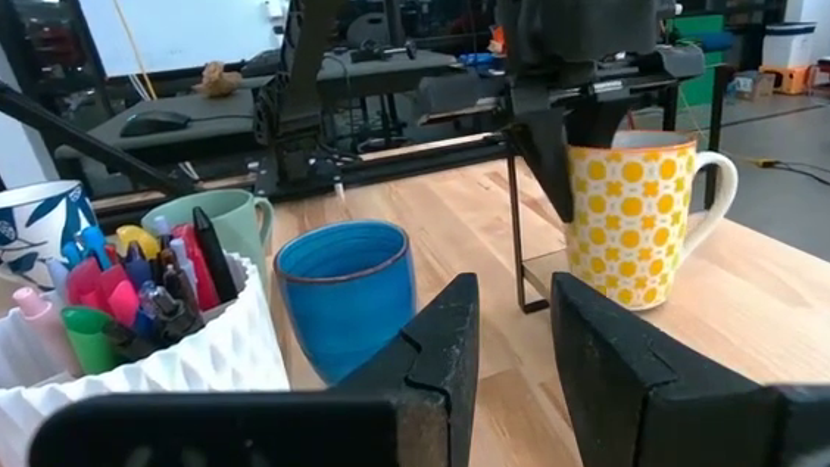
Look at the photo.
Tell me the sideways distance I'd have to cover to line up with the pale yellow checked mug. (in cm) No need to be exact. Return JSON. Count right as positive.
Answer:
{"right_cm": 8}
Along the direction of approach, how far does the pale yellow checked mug lie ahead of the tips, in cm? No need to be exact. Return JSON.
Answer:
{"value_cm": 17}
